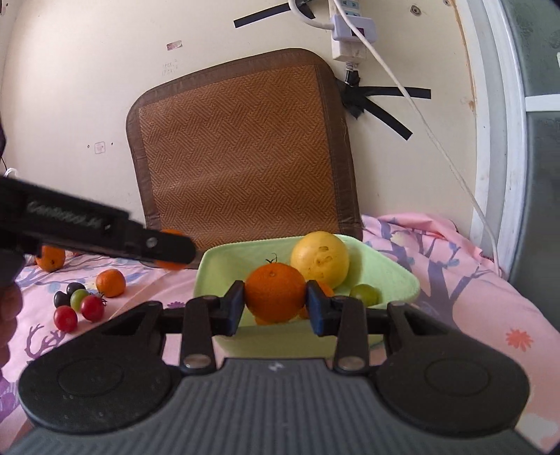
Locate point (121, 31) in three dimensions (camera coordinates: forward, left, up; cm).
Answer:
(37.6, 32.7, 41.7)

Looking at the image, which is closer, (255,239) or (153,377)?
(153,377)

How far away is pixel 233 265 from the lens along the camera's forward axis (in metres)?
0.298

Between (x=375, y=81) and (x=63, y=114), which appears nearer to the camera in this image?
(x=375, y=81)

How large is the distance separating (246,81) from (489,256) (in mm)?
532

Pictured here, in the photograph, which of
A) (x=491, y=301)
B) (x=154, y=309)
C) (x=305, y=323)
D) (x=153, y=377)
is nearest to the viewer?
(x=153, y=377)

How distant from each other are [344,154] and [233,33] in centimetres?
29.4

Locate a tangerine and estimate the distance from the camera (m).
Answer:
(275, 292), 0.130 m

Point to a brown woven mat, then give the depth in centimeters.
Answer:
[242, 158], 41.4 centimeters

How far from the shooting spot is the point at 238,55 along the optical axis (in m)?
0.381

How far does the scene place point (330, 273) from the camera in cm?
25.8

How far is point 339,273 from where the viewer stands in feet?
0.853

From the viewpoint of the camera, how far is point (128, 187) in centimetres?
47.5

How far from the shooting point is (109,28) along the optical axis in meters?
0.373

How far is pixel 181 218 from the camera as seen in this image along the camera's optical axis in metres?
0.460

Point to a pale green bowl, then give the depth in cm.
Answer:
(224,259), 29.3 cm

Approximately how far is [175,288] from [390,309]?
0.279 meters

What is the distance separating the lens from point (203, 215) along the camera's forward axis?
1.476 feet

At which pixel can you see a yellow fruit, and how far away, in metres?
(320,259), 0.260 metres

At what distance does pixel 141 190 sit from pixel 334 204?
360mm

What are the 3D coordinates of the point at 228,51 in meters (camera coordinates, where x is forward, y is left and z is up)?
(0.381, 0.078, 0.302)
